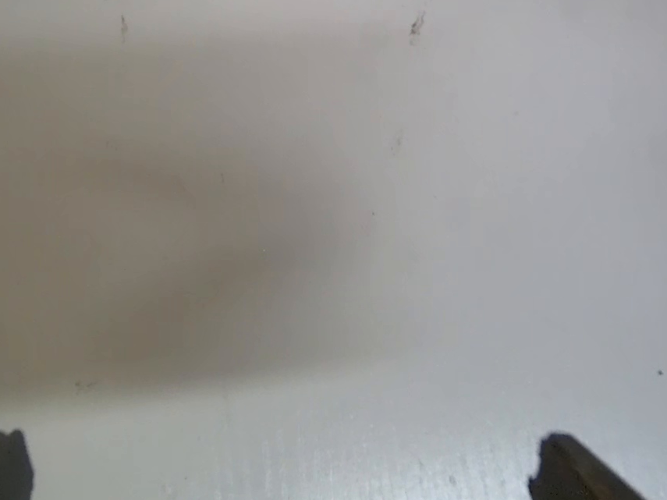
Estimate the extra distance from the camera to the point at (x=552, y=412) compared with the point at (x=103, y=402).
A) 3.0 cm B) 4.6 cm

A

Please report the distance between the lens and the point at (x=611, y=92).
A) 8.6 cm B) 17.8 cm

B

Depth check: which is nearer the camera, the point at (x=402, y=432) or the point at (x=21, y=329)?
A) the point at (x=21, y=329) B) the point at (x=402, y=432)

A

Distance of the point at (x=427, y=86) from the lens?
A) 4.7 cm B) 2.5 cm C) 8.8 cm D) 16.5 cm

D

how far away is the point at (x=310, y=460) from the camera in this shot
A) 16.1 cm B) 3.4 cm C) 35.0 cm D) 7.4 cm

A

